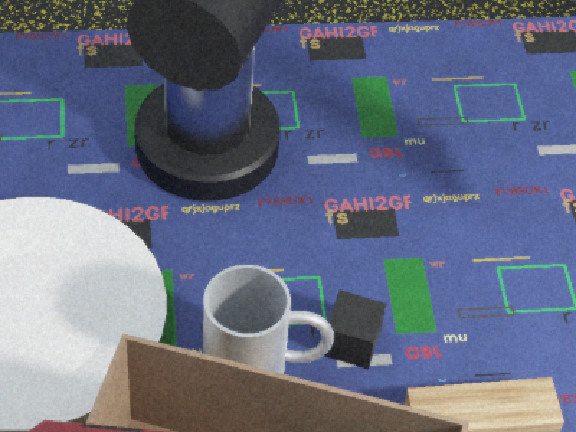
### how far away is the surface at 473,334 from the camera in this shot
47.2 in

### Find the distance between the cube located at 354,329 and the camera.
45.1 in

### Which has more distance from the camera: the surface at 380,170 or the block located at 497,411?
the surface at 380,170

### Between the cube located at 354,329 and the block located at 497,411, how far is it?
5.2 in

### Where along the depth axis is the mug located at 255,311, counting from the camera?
45.4 in

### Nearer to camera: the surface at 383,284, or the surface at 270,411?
the surface at 270,411

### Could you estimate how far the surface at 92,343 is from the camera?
45.9 in

